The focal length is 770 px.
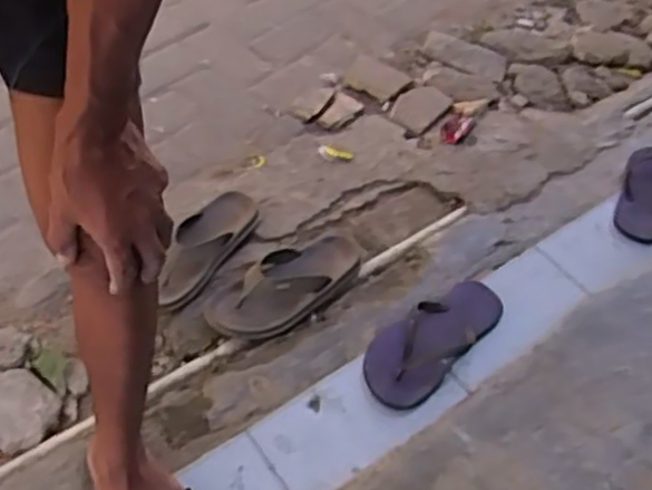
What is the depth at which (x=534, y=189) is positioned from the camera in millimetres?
1403

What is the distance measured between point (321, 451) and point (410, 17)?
113.5 centimetres

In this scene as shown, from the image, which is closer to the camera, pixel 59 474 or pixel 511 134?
pixel 59 474

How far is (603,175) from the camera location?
144.8 centimetres

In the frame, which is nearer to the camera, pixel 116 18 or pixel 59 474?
pixel 116 18

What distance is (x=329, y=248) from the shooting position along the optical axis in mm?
1248

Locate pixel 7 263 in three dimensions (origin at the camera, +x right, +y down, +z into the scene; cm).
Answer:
(-50.8, 2.9, 119.6)

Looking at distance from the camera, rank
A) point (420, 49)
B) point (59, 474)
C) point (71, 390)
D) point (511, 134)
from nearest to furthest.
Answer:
point (59, 474) → point (71, 390) → point (511, 134) → point (420, 49)

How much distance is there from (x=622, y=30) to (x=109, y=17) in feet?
5.629

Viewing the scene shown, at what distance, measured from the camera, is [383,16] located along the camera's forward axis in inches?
70.81

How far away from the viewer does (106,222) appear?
0.550 m

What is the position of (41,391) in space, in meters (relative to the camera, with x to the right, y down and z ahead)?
(-0.390, 0.198, 1.048)

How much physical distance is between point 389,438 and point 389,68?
0.877 m

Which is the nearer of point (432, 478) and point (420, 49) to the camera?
point (432, 478)

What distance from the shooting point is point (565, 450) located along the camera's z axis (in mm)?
1023

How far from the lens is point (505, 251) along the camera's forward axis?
51.03 inches

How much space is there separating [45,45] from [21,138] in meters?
0.082

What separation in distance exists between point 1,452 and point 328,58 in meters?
1.018

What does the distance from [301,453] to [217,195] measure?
0.503 metres

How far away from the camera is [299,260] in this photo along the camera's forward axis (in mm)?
1206

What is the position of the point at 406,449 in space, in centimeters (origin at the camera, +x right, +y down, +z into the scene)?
(10.1, 26.1, 103.1)

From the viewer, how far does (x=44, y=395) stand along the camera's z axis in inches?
41.14

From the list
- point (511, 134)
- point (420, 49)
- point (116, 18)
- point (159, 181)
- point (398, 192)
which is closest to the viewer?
point (116, 18)
